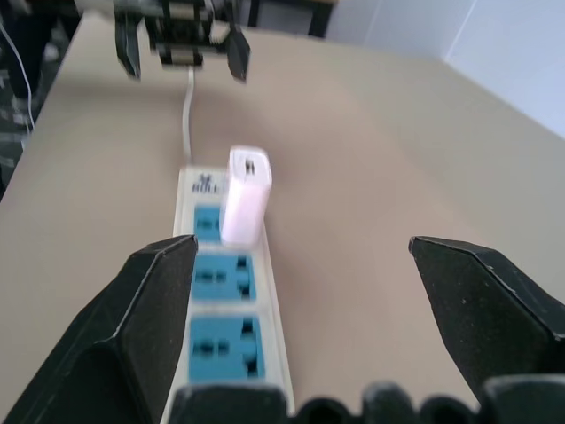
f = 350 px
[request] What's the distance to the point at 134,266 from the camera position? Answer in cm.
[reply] 7.1 centimeters.
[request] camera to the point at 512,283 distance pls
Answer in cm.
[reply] 6.7 centimeters.
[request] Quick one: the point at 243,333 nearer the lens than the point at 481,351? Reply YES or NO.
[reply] NO.
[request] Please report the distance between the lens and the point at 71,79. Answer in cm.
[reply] 39.4 centimeters.
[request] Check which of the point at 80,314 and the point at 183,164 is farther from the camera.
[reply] The point at 183,164.
